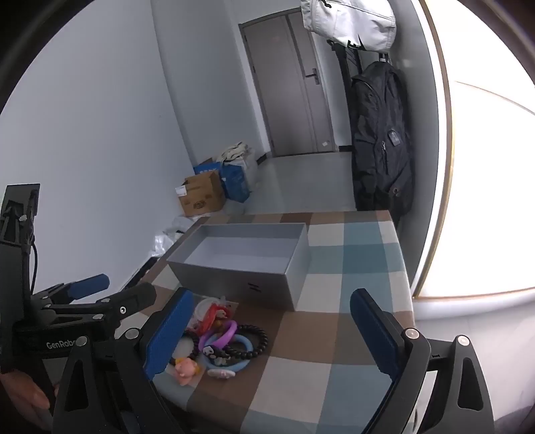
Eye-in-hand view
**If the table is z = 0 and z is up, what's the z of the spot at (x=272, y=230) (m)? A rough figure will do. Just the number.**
0.05

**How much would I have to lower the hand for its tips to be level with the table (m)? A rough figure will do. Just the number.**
0.10

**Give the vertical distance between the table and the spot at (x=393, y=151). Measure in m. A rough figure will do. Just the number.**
0.09

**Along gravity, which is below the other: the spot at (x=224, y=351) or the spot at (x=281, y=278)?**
spot at (x=224, y=351)

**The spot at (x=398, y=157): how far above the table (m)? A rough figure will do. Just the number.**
0.07

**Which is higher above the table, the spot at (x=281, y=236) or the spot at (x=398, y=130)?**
spot at (x=398, y=130)

